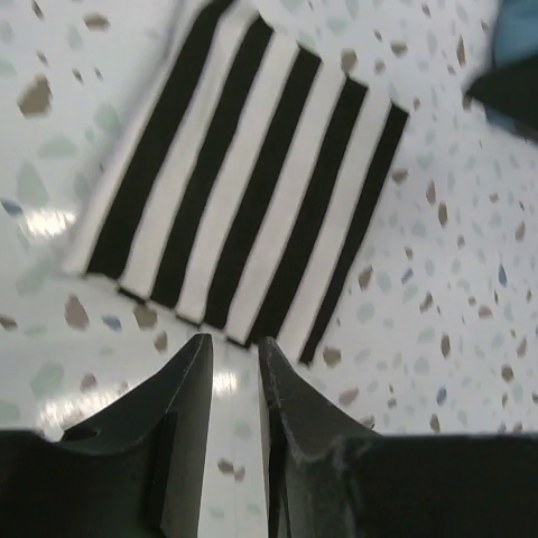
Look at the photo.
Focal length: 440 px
How much reach is still needed along the approach axis to get level with the cloth located at (230, 212)? 5.4 inches
